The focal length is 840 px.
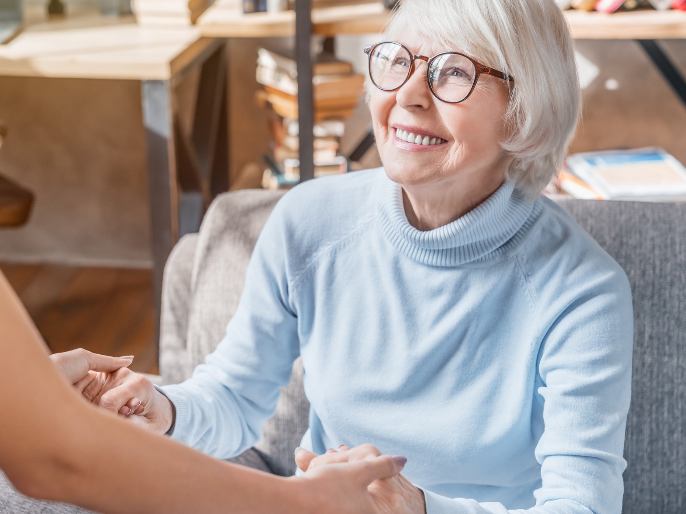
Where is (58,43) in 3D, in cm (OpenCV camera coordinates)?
(-75, -56, 219)

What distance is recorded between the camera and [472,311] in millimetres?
1030

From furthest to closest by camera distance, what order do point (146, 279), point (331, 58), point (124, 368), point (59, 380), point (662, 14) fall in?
point (146, 279)
point (331, 58)
point (662, 14)
point (124, 368)
point (59, 380)

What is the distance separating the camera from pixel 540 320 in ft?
3.27

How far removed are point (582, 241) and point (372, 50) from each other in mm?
353

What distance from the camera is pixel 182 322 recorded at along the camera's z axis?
4.60 feet

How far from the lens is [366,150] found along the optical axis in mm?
2698

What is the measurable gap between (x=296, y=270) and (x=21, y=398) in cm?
65

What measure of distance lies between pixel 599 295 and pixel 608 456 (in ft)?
0.60

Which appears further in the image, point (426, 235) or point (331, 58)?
point (331, 58)

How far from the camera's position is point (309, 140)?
6.82ft

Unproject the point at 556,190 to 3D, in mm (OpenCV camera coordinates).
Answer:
(532, -166, 2089)

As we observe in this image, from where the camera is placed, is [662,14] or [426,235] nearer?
[426,235]

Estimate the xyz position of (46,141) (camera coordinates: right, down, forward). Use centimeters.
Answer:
(-102, -40, 287)

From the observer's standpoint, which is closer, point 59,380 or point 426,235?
point 59,380

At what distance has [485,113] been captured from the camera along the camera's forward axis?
989mm

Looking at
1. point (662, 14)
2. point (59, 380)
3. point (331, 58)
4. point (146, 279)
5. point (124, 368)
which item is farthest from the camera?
point (146, 279)

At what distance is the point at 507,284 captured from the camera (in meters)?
1.03

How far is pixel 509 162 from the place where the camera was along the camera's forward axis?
1.06 meters

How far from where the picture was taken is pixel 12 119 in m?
2.85

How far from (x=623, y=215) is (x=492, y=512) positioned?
0.55m

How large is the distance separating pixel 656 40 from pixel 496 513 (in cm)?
204

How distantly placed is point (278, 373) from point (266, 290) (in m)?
0.13
